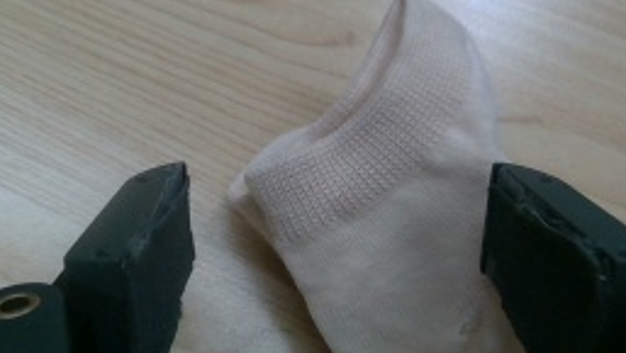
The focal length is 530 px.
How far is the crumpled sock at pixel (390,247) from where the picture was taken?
0.112 metres.
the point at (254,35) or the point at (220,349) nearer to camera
The point at (220,349).
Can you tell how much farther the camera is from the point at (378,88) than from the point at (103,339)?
0.046 metres.
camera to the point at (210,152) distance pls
0.145 metres.
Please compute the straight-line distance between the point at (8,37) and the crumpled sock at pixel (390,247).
0.124 metres.
